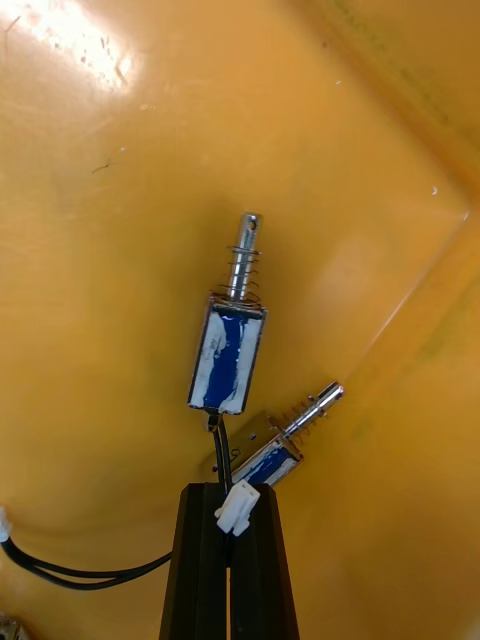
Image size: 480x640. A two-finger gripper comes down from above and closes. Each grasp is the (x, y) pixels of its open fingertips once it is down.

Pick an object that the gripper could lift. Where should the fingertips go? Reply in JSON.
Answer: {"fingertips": [[154, 313], [285, 333]]}

